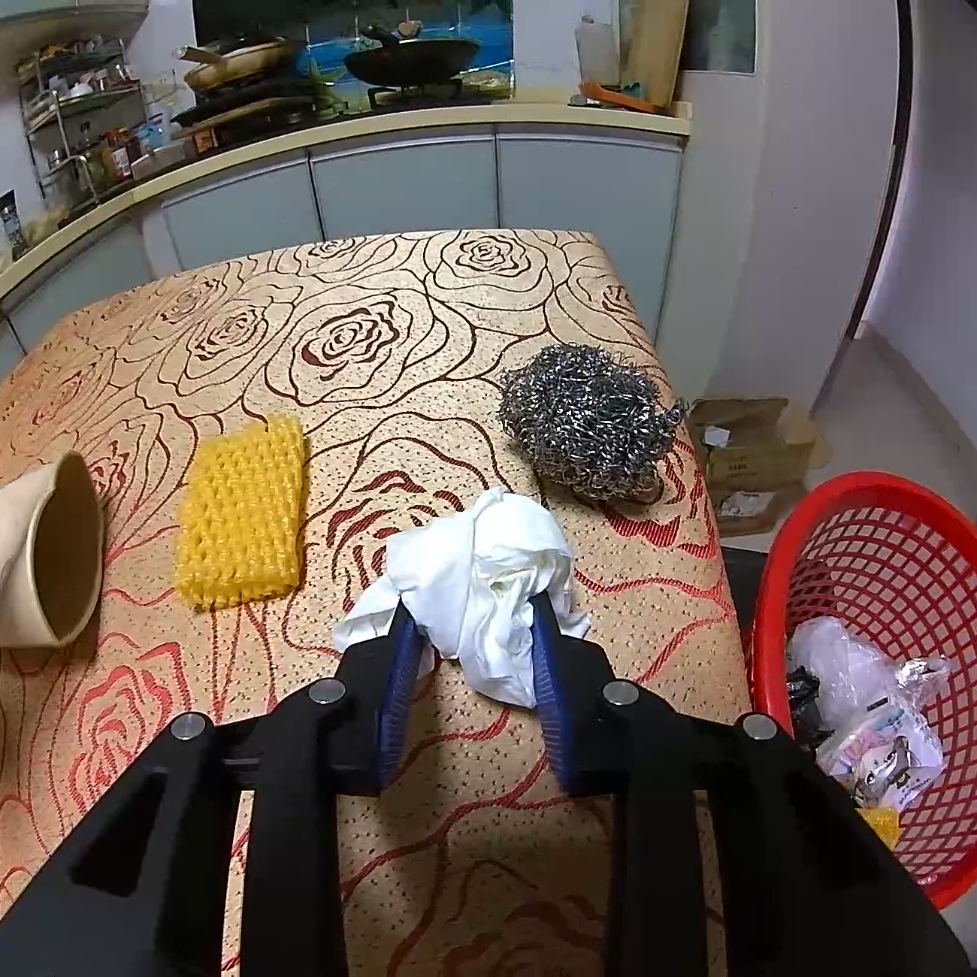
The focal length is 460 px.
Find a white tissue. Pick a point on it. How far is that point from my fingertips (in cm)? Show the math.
Where the fingertips would meet: pixel (477, 621), depth ~ 12.9 cm
White tissue: pixel (467, 575), depth ~ 11.0 cm
Forward = object depth - fingertip depth = 11.0 - 12.9 = -1.9 cm
Right of the fingertips ~ -0.3 cm
Down from the fingertips ~ -1.7 cm
Straight-line distance = sqrt(forward**2 + right**2 + down**2) = sqrt((-1.9)**2 + (-0.3)**2 + (-1.7)**2) = 2.6 cm
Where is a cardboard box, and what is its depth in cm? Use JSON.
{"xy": [763, 456], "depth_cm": 77.1}
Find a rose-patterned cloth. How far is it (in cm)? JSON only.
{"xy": [388, 340], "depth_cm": 23.6}
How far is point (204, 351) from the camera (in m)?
0.252
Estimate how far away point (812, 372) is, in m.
0.776
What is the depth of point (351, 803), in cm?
9.8
